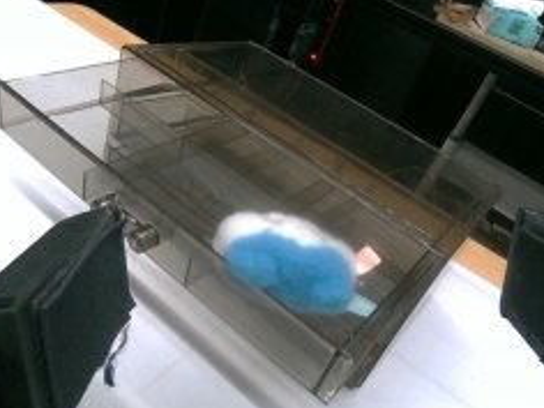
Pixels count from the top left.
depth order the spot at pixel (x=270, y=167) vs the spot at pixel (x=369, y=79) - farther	spot at pixel (x=369, y=79)
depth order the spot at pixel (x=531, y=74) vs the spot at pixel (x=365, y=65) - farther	spot at pixel (x=365, y=65)
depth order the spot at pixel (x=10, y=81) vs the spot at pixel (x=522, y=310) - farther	spot at pixel (x=10, y=81)
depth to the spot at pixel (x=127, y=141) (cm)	31
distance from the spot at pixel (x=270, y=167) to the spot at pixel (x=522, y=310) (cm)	19
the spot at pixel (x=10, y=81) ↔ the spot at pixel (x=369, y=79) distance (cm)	159
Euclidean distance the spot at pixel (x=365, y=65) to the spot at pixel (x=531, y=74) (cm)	79
